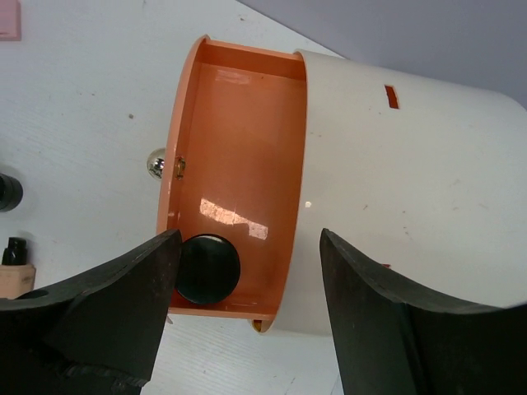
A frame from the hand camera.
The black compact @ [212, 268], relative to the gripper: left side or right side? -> left
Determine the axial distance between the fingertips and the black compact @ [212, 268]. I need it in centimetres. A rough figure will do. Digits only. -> 1
